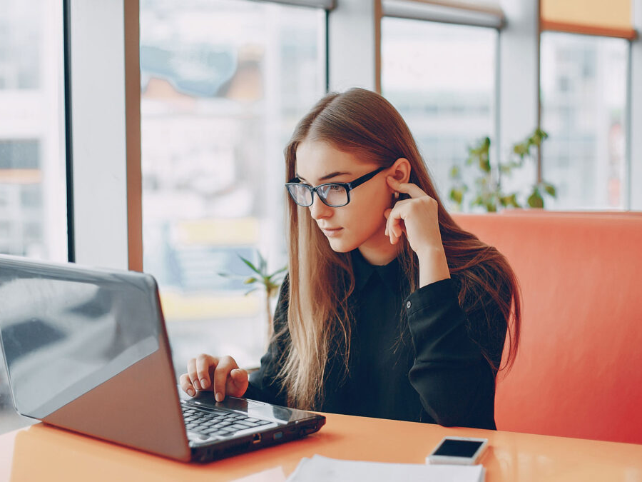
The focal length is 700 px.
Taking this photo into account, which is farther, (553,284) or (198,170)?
(198,170)

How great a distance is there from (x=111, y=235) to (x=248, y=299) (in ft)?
3.34

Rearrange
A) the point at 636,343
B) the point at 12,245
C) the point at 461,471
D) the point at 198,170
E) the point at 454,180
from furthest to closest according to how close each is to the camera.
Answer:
the point at 454,180 → the point at 198,170 → the point at 12,245 → the point at 636,343 → the point at 461,471

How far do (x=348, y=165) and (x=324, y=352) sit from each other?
387mm

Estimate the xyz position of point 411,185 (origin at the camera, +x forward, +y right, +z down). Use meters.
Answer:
(1.43, 0.19, -0.11)

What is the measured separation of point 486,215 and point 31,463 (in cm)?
125

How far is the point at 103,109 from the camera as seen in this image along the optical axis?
2223mm

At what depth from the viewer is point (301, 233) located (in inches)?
62.0

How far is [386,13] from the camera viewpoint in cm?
343

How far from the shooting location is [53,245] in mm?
2329

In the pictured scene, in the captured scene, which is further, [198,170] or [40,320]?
[198,170]

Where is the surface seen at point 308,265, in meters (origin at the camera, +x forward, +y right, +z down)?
(1.55, -0.03, 0.05)

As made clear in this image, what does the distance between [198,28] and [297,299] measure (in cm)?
171

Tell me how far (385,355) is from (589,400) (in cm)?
47

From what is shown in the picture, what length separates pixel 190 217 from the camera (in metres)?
2.93

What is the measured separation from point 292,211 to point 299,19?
1.92 m

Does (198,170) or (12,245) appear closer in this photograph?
(12,245)

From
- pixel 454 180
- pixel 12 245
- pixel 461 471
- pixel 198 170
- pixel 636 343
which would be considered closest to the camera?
pixel 461 471

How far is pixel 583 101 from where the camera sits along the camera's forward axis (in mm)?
4376

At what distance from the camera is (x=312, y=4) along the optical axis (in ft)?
10.4

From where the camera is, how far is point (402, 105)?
355 cm

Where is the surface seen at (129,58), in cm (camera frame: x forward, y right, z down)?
(219, -60, -57)

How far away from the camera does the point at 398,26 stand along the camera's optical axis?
3.60 meters
